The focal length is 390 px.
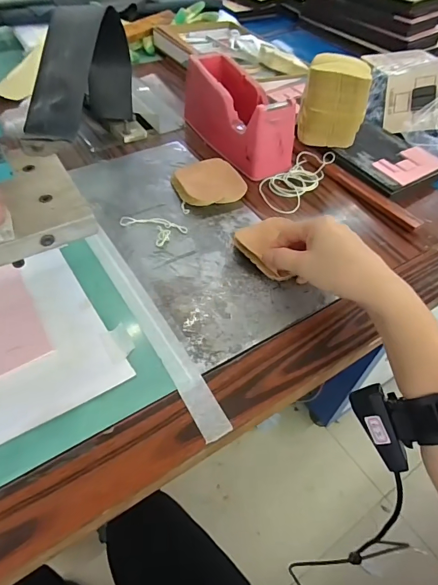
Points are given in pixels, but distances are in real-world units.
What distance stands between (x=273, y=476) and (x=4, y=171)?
3.249ft

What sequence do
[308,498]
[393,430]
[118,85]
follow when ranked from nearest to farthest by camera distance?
[393,430] → [118,85] → [308,498]

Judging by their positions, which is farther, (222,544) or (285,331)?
(222,544)

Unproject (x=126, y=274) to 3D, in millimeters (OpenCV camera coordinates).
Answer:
(-97, -19, 415)

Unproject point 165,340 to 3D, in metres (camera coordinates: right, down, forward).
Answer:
(-0.050, 0.045, 0.365)

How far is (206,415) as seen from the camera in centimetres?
32.4

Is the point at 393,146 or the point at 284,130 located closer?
the point at 284,130

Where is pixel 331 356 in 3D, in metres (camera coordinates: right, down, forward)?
(0.106, 0.061, 0.370)

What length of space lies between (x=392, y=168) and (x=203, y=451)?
43.6cm

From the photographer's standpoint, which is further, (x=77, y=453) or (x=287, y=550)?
(x=287, y=550)

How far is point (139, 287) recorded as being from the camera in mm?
405

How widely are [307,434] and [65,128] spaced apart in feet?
3.176

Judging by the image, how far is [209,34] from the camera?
0.806 meters

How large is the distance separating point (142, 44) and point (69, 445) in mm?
773

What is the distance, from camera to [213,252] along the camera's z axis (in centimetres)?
44.4

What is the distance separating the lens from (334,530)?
971 mm

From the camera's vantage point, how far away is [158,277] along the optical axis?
416mm

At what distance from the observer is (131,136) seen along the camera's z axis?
582 mm

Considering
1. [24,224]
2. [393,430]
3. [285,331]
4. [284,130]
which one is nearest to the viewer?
[24,224]

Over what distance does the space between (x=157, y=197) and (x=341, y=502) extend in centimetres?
91.1

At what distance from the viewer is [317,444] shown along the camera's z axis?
41.96 inches

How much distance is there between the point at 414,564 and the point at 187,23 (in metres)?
1.257

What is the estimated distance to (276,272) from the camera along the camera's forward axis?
1.348 feet
